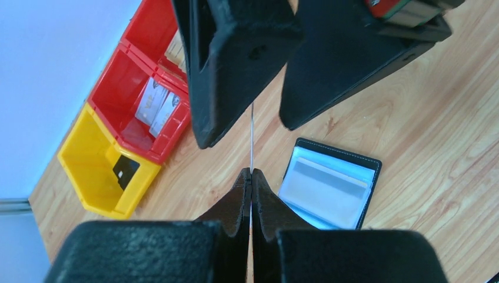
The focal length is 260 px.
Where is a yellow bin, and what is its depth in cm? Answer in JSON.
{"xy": [111, 175], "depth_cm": 48.3}
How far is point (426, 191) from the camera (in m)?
0.26
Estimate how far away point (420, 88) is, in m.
0.27
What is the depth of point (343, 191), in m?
0.28
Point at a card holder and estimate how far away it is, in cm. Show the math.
Pixel: (331, 175)
Endpoints: (285, 173), (369, 201)
Span in pixels = sqrt((369 - 285)^2 + (201 - 173)^2) = 89 px
Physical span: about 10.1 cm
Distance = focal length * physical span / span in pixels = 260 * 10.1 / 89 = 29.5 cm
